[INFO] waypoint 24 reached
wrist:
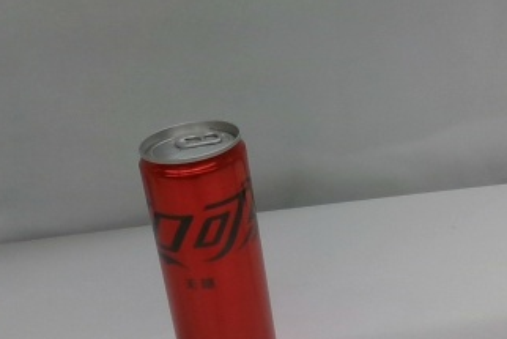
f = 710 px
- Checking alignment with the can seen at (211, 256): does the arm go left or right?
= left
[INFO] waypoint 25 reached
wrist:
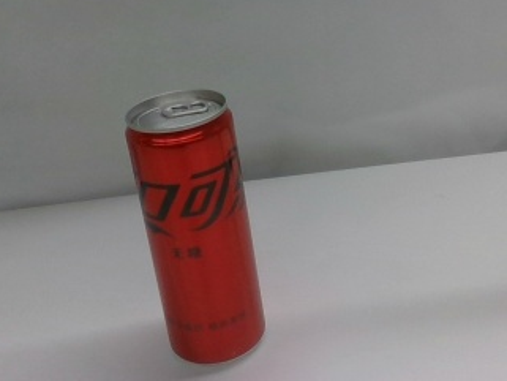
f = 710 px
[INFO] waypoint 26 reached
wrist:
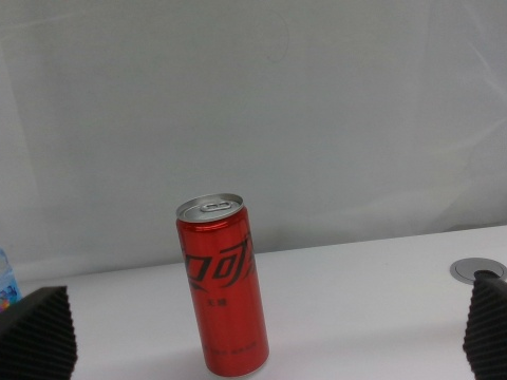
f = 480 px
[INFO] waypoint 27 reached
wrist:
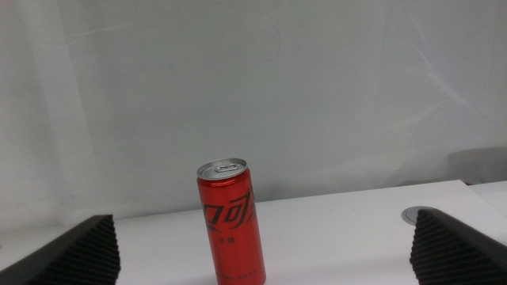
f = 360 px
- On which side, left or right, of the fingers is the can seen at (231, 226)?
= left
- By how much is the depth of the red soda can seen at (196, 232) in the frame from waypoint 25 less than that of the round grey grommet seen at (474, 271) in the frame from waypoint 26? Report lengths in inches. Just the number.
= 5.5
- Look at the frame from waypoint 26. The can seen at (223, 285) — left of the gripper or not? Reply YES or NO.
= YES
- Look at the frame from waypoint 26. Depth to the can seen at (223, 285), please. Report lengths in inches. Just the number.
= 14.2
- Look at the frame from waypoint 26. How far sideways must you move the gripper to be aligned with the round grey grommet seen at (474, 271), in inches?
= right: 8.8
